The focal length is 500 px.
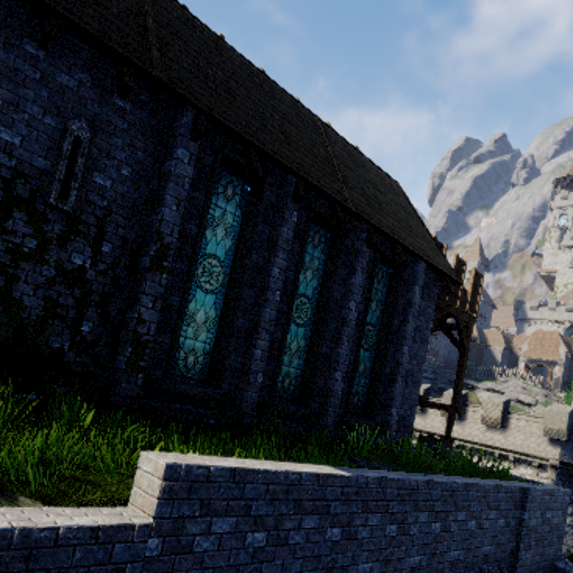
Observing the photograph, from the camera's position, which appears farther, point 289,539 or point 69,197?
point 69,197

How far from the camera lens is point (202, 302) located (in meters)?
10.7

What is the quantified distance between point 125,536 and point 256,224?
7.94 meters

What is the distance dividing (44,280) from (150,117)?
377 cm

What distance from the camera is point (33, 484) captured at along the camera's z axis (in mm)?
4696

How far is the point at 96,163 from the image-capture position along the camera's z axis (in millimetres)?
9081

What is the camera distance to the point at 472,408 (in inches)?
1417

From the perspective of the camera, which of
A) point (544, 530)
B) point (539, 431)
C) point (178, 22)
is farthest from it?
point (539, 431)

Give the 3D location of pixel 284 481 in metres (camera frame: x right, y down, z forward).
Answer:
(-0.03, 2.43, 5.96)

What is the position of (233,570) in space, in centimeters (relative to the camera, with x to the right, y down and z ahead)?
(-61, 325, 536)

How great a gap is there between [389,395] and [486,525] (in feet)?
17.9

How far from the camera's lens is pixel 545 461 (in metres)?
31.9

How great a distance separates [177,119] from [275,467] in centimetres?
721

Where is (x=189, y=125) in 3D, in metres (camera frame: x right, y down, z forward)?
(-1.91, -3.07, 10.02)

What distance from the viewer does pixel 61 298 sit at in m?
8.55

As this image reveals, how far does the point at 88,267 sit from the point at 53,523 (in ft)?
18.5

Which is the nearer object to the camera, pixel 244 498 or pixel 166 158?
pixel 244 498

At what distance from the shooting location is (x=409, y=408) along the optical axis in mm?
16623

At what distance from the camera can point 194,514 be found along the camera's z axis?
16.4 ft

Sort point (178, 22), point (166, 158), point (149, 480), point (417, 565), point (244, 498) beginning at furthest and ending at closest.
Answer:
point (178, 22) > point (166, 158) > point (417, 565) > point (244, 498) > point (149, 480)

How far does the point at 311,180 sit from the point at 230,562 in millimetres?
9034

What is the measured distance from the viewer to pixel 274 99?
13.6 m
